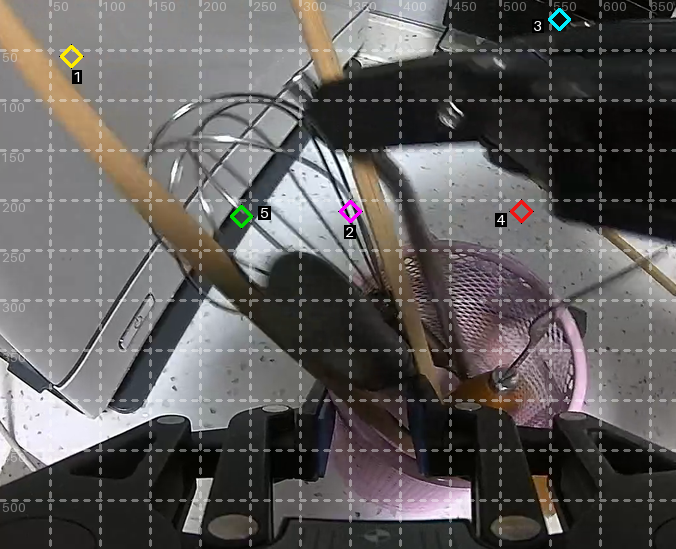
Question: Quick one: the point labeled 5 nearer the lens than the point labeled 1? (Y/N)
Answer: N

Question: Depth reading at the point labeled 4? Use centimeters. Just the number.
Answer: 31.7

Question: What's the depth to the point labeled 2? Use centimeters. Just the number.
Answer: 30.4

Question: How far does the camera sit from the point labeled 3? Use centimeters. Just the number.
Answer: 28.4

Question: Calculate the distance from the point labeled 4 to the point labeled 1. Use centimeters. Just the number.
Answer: 29.2

